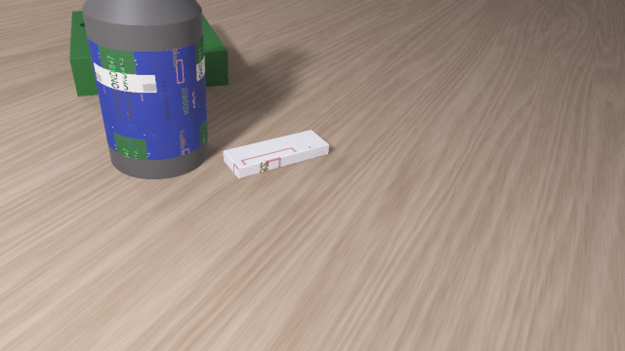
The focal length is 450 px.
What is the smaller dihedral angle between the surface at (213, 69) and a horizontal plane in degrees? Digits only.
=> 90
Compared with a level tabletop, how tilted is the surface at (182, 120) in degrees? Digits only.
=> 90
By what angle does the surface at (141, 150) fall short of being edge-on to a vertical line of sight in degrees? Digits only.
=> 0
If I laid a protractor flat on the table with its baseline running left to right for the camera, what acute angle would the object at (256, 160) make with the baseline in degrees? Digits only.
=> 33
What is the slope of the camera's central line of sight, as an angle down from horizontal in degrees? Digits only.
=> 35
